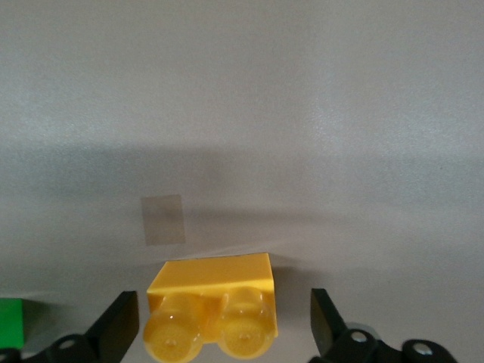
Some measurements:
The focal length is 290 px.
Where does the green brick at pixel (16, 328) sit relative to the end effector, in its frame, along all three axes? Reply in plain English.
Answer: 12.7 cm left, 2.5 cm down and 0.9 cm forward from the fingertips.
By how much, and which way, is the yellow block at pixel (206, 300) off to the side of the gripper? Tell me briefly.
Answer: About 0.9 cm left, I think.
